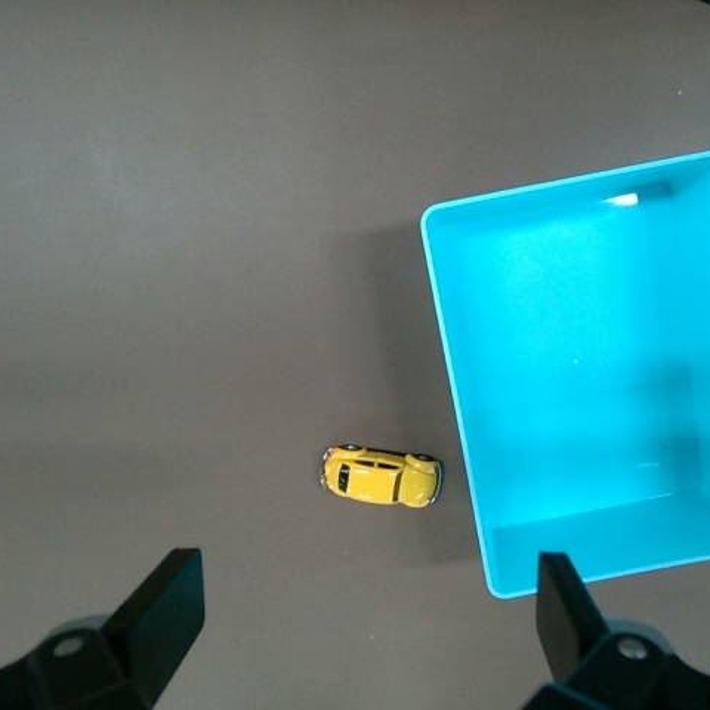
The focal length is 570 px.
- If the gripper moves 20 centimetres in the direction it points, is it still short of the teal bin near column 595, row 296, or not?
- yes
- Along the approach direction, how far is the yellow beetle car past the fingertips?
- 34.6 centimetres
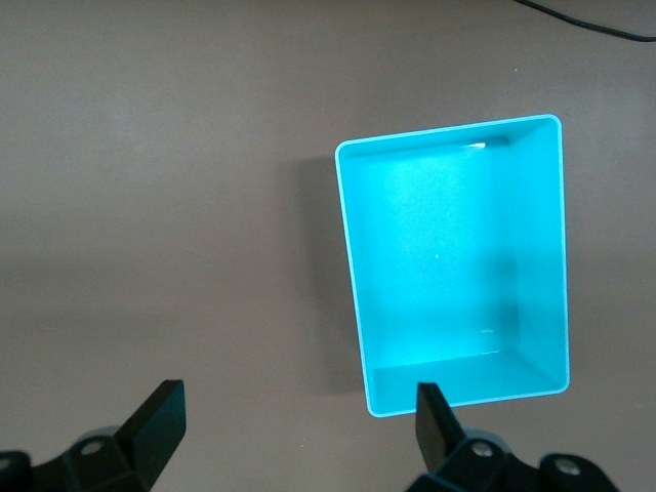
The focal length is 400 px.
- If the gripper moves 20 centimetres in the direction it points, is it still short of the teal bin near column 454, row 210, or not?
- yes
